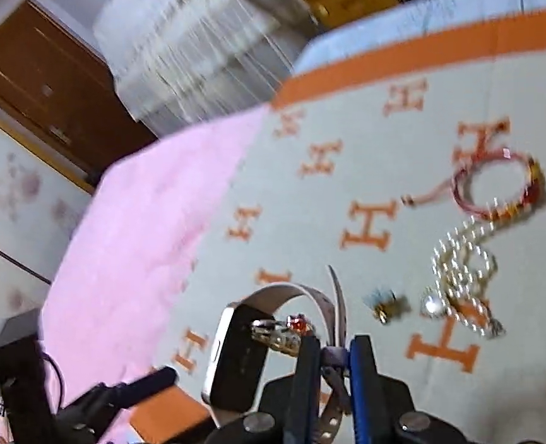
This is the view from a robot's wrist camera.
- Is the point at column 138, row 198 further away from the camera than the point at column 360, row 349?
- Yes
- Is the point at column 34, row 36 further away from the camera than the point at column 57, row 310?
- Yes
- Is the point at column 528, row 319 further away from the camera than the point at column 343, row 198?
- No
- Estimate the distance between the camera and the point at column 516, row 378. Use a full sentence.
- From where the picture was taken, the point at column 516, row 378 is about 0.158 meters away.
